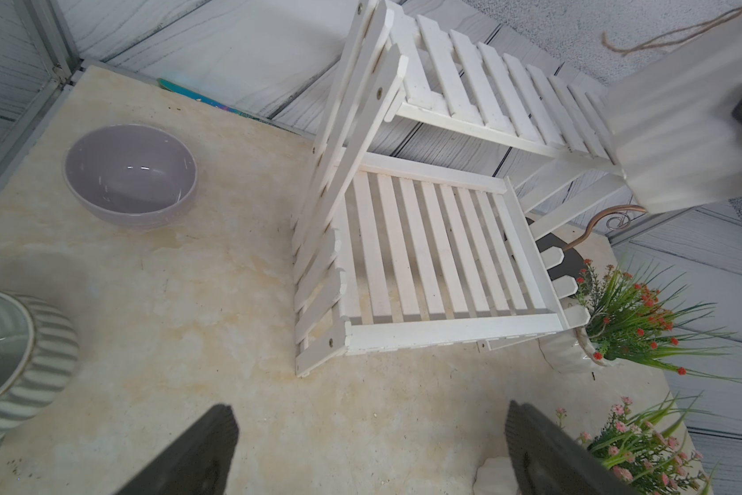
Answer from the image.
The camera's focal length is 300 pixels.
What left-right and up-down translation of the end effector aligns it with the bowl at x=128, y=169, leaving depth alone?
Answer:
Correction is 27.5cm to the left and 0.4cm up.
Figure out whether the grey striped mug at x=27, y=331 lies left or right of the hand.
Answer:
Looks like left.
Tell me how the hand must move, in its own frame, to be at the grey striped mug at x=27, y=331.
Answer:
You'd move 25.0cm to the left, 6.6cm down and 10.7cm forward.
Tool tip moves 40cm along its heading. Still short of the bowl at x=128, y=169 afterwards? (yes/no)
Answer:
No
